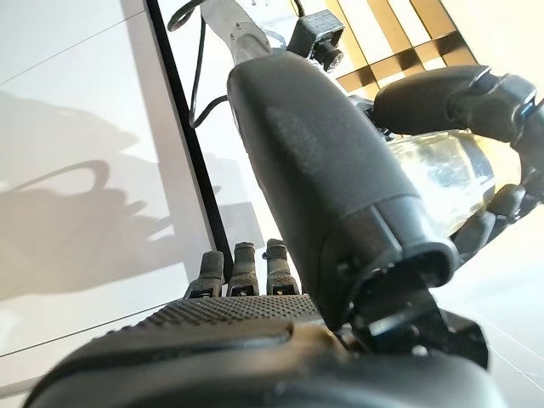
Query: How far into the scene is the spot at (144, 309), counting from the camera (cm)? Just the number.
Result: 34.4
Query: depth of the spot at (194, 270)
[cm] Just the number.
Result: 33.4
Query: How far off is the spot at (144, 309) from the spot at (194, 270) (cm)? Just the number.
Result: 8.8
